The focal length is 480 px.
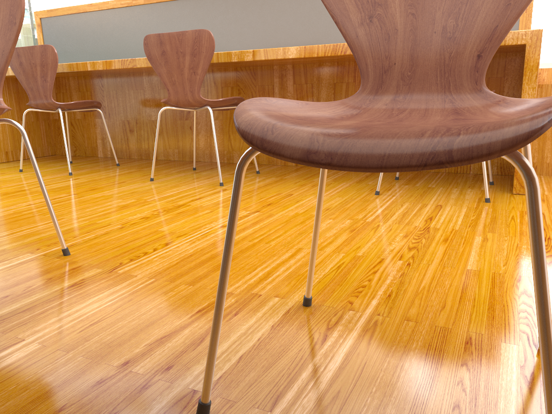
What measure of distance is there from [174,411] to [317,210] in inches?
15.9

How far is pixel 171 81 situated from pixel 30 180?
932mm

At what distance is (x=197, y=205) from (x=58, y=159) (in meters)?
1.97

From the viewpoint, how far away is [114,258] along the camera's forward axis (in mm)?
1241

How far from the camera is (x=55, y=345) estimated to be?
0.81 m

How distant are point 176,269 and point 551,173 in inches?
74.1

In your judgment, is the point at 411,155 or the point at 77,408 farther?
the point at 77,408

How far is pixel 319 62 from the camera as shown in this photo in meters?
2.50

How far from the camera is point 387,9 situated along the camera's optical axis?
0.73 meters

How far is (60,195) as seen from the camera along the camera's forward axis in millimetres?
2077

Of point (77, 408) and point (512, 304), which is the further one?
point (512, 304)

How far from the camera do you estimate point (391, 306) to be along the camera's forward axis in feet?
3.02

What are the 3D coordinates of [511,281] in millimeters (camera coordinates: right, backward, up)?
(507, -1029, -160)

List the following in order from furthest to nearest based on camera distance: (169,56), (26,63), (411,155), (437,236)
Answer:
1. (26,63)
2. (169,56)
3. (437,236)
4. (411,155)

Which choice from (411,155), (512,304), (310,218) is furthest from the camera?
(310,218)

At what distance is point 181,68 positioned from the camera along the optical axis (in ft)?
7.09

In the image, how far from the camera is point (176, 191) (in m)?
2.09

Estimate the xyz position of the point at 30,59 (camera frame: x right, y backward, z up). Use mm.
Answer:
(-1309, -2549, 786)

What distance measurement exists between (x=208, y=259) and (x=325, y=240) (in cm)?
34

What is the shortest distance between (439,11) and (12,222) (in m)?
1.52

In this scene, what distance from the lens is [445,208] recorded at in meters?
1.67

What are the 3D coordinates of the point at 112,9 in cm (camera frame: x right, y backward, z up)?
(-107, -312, 129)

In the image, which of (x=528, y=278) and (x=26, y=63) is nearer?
(x=528, y=278)
